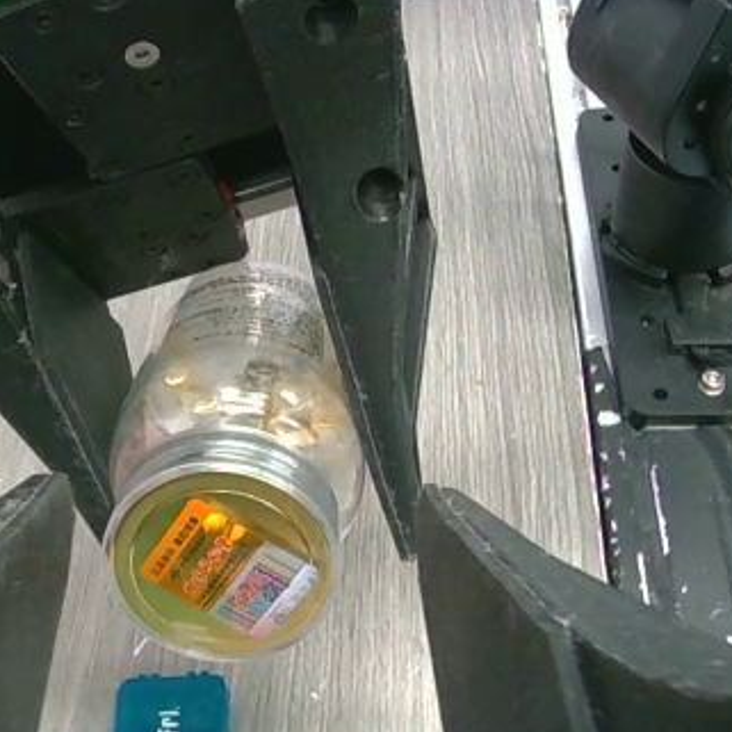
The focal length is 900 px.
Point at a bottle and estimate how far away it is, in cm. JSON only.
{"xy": [236, 448], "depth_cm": 14.5}
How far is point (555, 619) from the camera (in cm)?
8.7
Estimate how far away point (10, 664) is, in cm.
11.4
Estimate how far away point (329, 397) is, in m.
0.169
